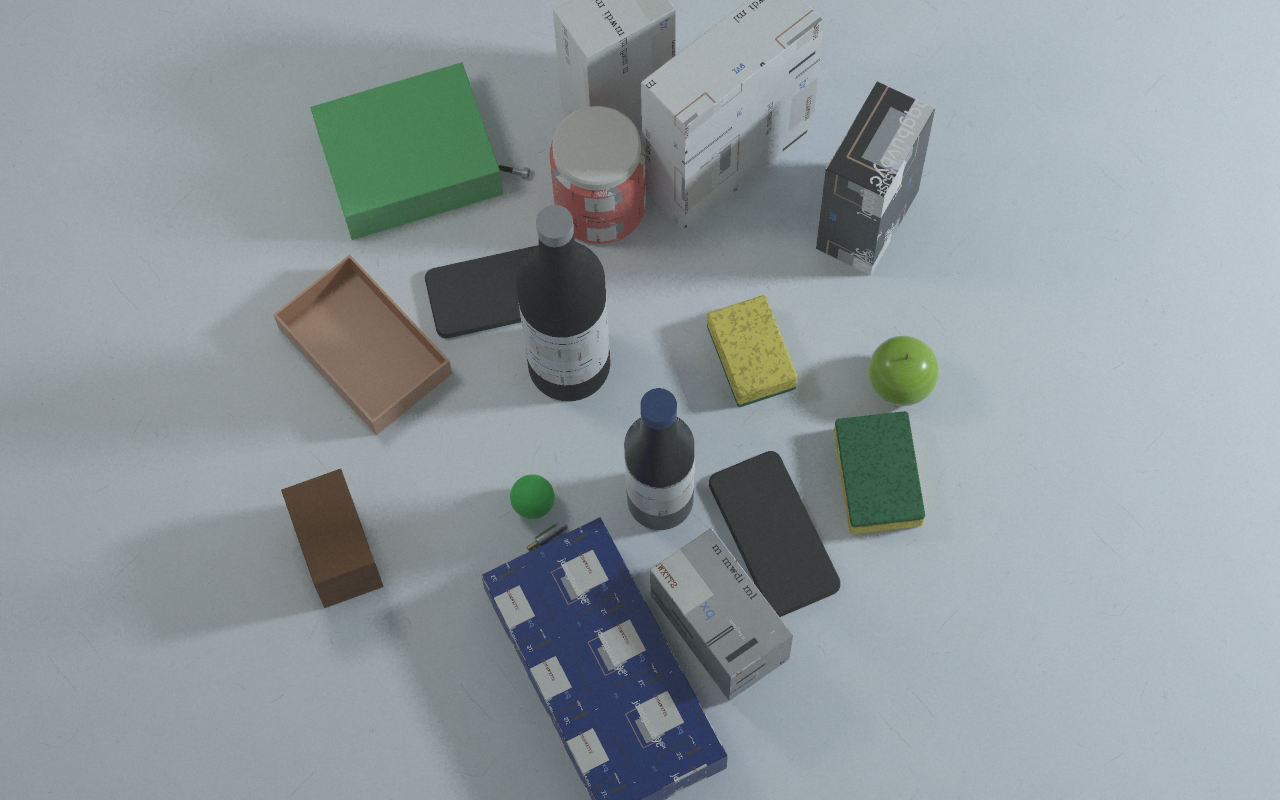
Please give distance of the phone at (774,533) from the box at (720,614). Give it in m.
0.13
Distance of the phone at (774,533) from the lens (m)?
2.24
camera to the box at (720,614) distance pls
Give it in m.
2.14
